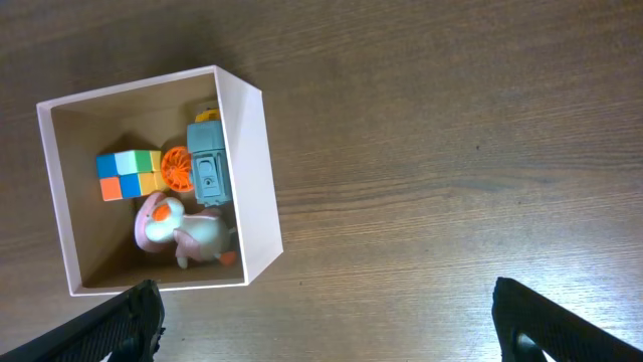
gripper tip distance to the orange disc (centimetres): 31.7
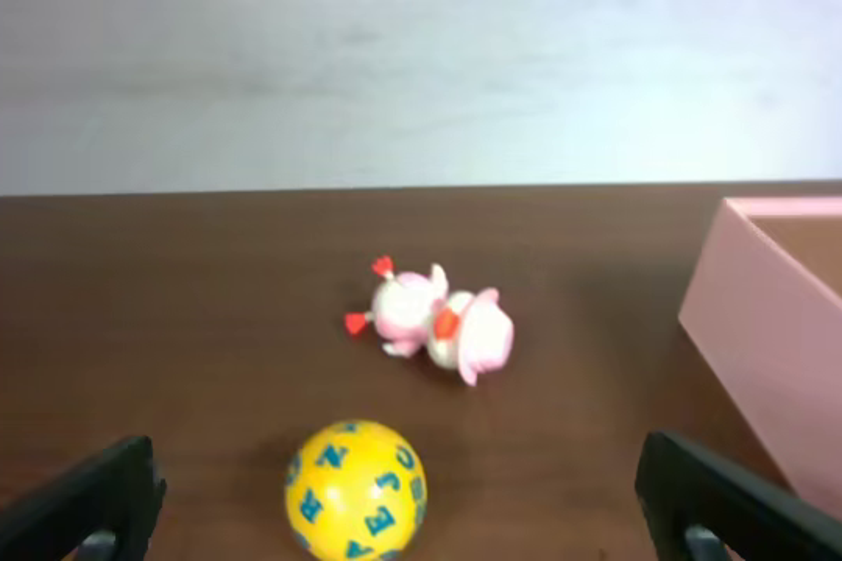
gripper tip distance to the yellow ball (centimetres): 13.6
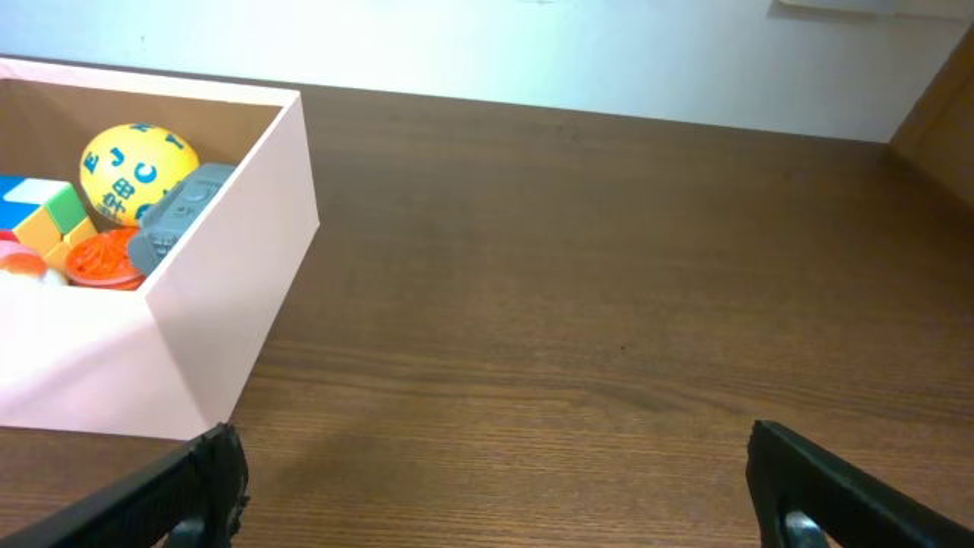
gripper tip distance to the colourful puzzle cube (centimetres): 32.2
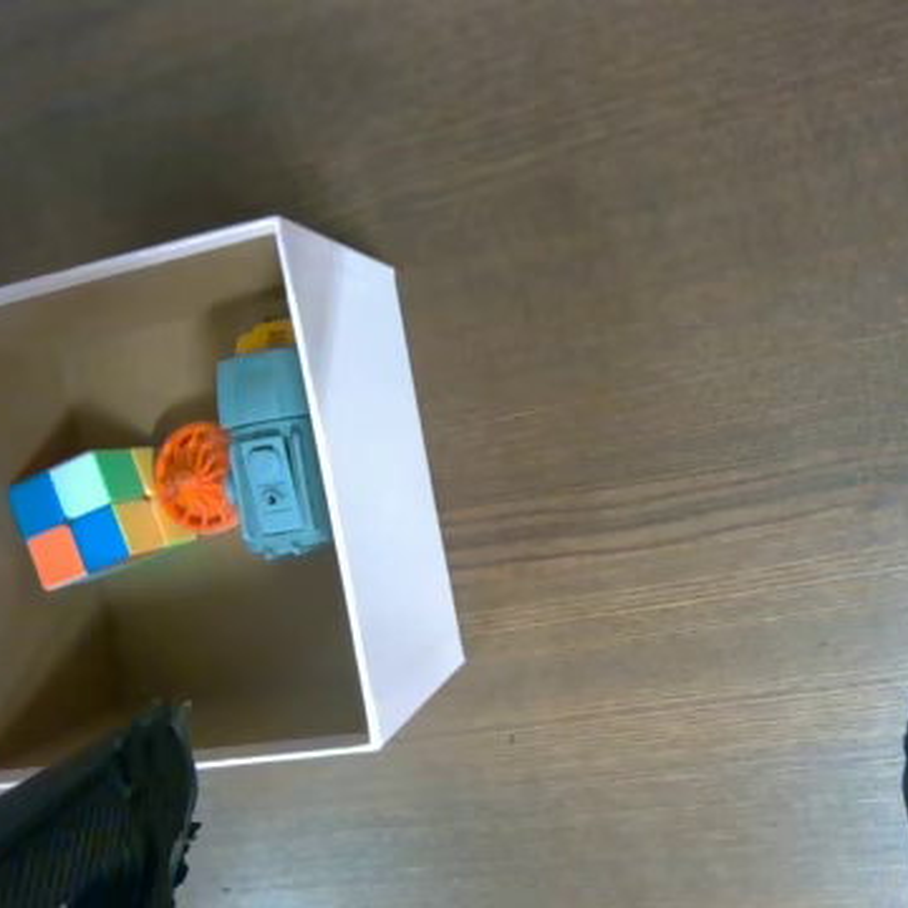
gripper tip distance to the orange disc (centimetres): 31.5
